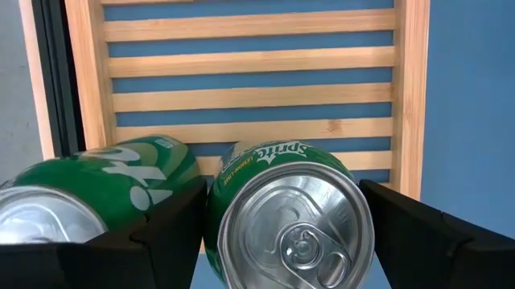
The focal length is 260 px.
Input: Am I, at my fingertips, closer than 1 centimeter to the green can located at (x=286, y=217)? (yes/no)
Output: no
